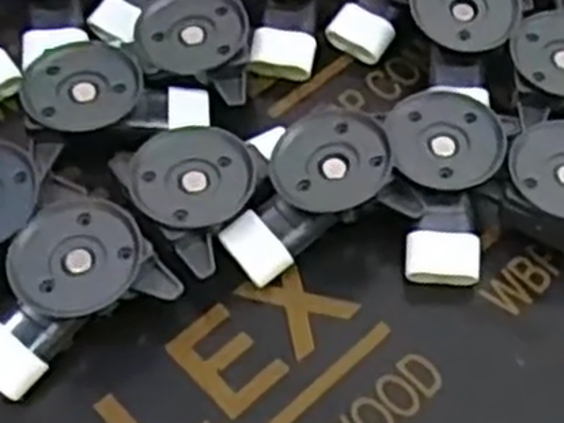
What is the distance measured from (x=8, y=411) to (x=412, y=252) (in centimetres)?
14.5

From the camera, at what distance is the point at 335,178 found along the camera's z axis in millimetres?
335

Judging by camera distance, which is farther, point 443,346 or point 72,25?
point 72,25

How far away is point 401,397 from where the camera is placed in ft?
1.033

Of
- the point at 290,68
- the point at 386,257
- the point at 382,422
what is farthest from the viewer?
the point at 290,68

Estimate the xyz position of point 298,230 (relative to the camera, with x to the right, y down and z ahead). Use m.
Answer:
(0.006, 0.007, 0.336)

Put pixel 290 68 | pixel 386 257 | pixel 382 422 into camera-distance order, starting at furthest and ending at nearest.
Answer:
pixel 290 68 > pixel 386 257 > pixel 382 422

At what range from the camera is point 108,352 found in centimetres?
33.1

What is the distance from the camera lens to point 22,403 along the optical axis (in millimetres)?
319

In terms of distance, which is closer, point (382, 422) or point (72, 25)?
point (382, 422)

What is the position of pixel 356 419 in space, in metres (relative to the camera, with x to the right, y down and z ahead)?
(0.025, 0.068, 0.312)

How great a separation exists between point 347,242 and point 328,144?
39 mm

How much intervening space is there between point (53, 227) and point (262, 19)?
131 millimetres

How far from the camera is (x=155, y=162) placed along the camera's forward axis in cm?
33.8

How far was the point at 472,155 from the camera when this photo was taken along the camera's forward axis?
0.338 m

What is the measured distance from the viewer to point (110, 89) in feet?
1.183

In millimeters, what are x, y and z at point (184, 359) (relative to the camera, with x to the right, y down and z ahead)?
(-33, 50, 327)

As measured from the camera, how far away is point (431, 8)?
1.219 ft

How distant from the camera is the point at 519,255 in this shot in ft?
1.128

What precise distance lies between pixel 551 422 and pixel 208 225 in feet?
0.433

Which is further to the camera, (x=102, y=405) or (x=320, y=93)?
(x=320, y=93)

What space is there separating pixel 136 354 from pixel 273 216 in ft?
0.220

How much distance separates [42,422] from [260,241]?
0.093 metres
